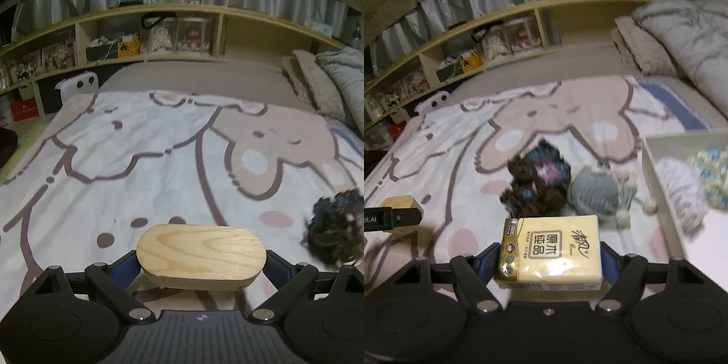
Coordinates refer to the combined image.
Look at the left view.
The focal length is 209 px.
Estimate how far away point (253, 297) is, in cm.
18.2
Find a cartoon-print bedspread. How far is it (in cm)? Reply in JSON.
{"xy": [135, 168], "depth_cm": 28.6}
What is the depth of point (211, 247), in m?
0.14
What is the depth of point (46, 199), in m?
0.22
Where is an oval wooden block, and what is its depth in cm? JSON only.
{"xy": [201, 252], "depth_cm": 13.1}
